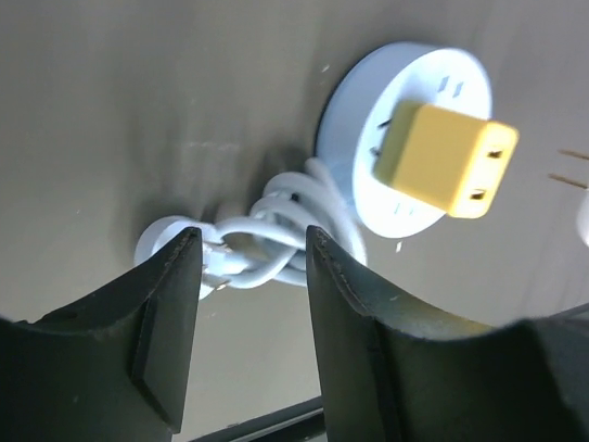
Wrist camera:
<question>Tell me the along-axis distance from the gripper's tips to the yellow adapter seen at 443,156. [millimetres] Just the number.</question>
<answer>38</answer>
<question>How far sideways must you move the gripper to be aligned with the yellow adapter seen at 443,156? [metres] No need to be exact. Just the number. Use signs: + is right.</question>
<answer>0.08</answer>
